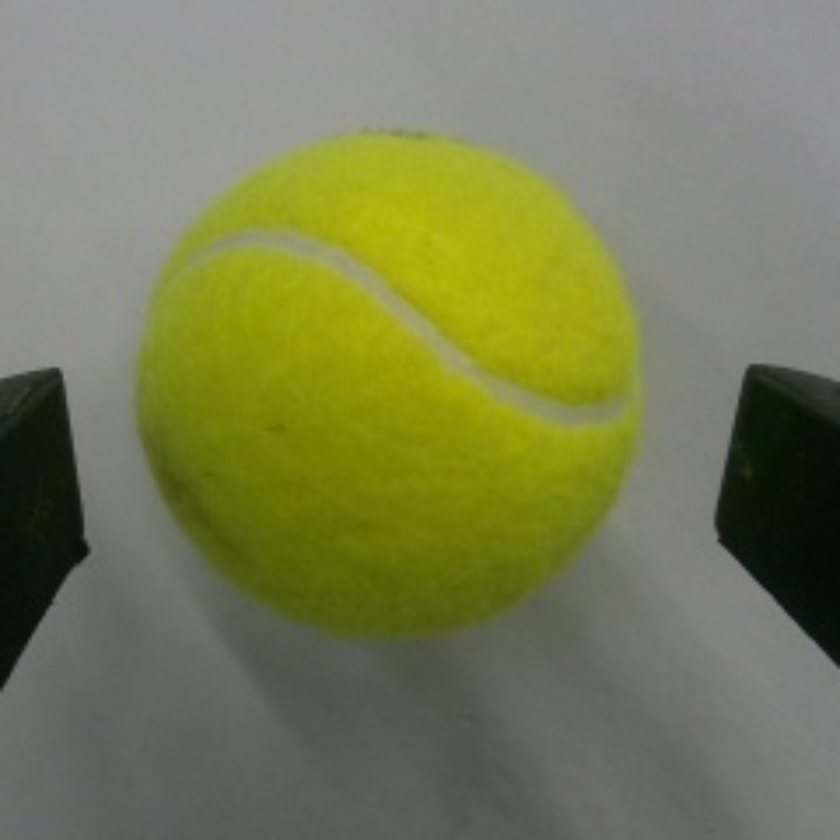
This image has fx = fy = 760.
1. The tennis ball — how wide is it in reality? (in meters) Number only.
0.058
